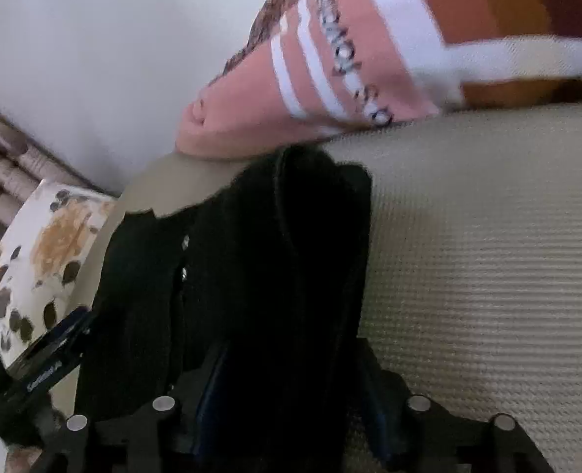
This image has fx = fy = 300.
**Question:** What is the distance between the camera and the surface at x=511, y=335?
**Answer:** Approx. 87 millimeters.

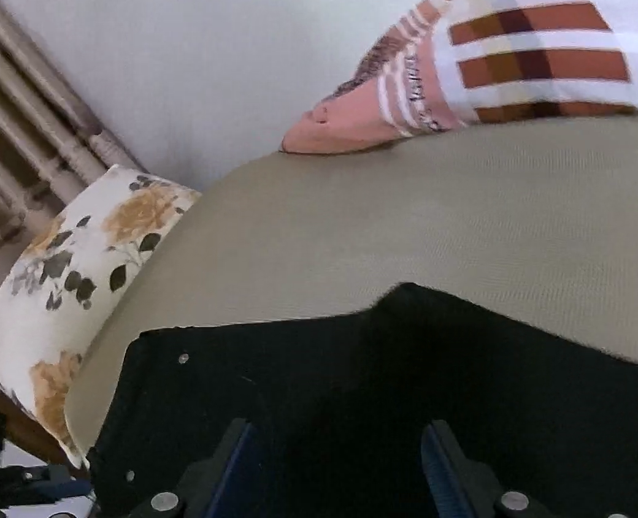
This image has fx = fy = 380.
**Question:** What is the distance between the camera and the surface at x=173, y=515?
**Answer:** Approx. 64 millimeters.

